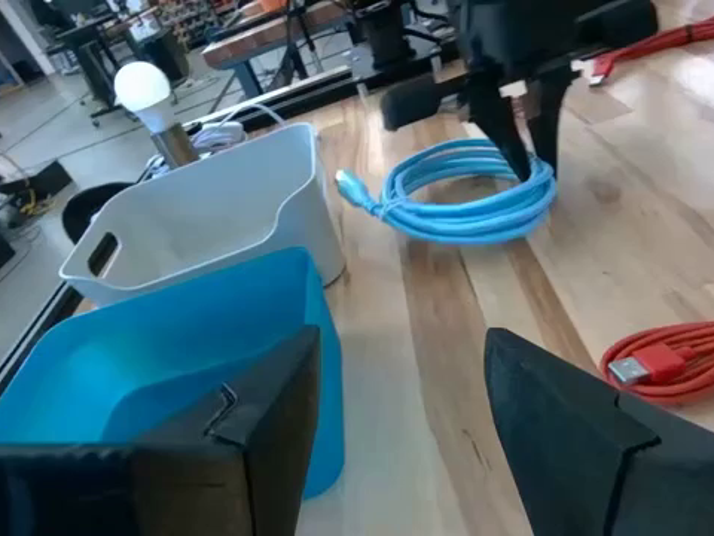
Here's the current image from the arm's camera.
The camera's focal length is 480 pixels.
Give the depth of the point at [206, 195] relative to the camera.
440 mm.

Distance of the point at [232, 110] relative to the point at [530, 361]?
800 mm

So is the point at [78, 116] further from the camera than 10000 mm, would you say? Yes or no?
No.

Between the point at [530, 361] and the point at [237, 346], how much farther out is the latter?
Roughly 242 mm.

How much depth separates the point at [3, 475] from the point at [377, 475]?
It's 198 mm farther away.

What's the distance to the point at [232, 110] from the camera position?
About 800 mm.

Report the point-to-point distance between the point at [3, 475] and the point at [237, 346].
Roughly 302 mm.

